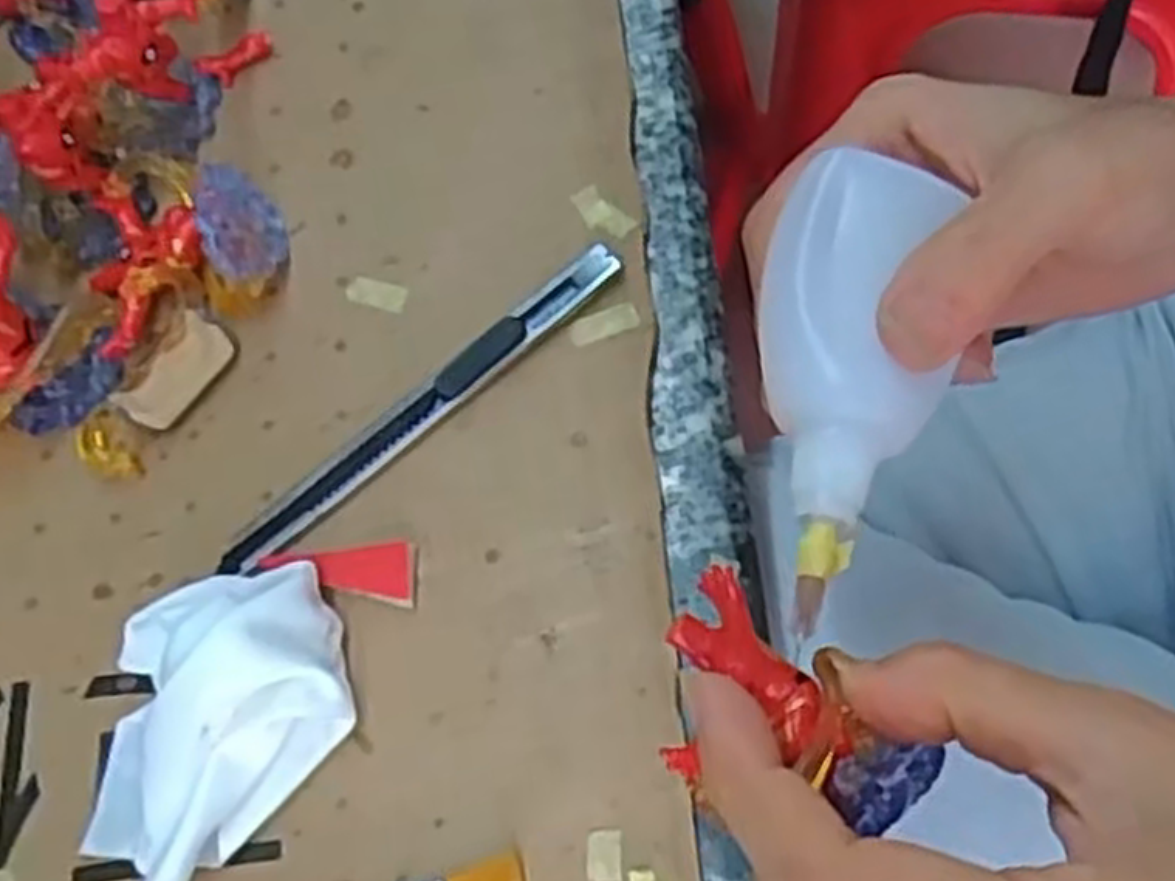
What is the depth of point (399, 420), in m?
0.32
